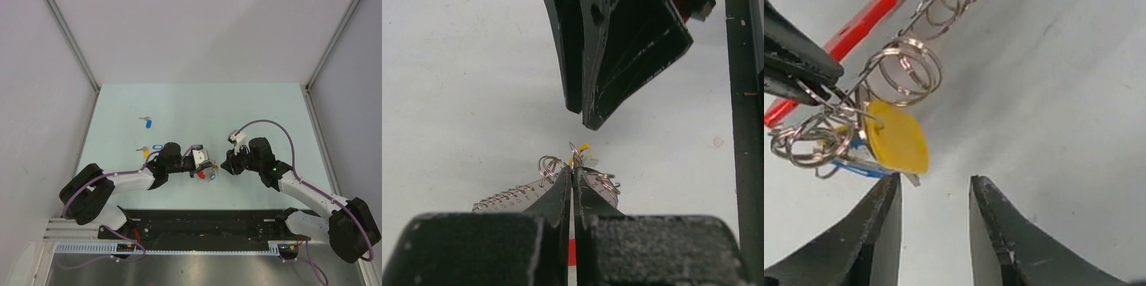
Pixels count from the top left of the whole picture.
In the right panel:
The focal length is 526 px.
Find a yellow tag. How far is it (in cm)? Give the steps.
Position in the image: (894, 137)
Endpoints: (887, 103), (905, 172)
Size in pixels = sqrt((905 - 887)**2 + (172 - 103)**2) = 71 px
Physical size ~ 2.3 cm
Distance = focal length * physical size / size in pixels = 526 * 2.3 / 71 = 17.0 cm
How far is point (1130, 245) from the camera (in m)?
0.229
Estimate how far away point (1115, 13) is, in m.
0.244
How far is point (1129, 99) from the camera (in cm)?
23.8
